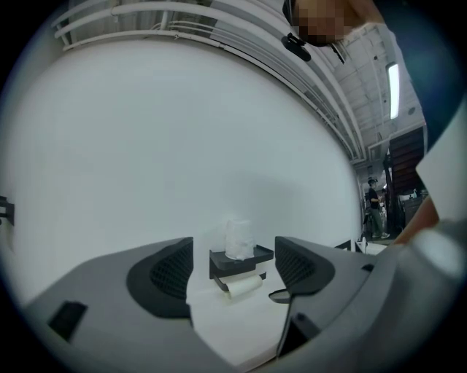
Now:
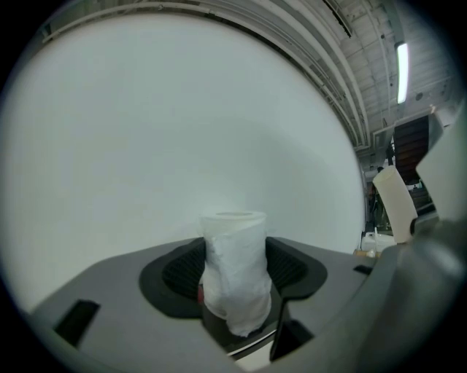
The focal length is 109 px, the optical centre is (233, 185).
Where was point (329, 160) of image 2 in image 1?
[306, 184]
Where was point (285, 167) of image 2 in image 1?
[263, 197]
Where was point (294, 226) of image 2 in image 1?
[267, 228]
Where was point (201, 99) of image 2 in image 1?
[221, 164]
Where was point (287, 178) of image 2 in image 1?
[264, 202]
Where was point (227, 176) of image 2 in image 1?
[233, 204]
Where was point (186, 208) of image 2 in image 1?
[217, 217]
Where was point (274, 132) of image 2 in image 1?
[259, 177]
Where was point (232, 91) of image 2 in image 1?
[236, 154]
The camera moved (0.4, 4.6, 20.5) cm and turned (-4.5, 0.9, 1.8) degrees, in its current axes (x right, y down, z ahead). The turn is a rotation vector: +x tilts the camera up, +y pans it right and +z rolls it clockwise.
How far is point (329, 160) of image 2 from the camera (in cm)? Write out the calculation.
Same point in image 1: (306, 184)
Lens distortion: too large to triangulate
Depth by eye ≈ 38.4 cm
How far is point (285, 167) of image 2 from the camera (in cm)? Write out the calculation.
Same point in image 1: (263, 197)
Lens distortion: small
Corrected for the turn = (263, 197) rotated by (4.5, -0.9, -1.8) degrees = (261, 187)
Parallax in x = 261 − 285 = -24 px
Pixels from centre = 261 − 233 = 28 px
Depth = (focal length × move right − pixels from centre × move ahead) / parallax = (109 × 0.4 − 28 × 20.5) / (-24) = (43.6 − 574) / (-24) = -530.4 / (-24) = 22.1 cm
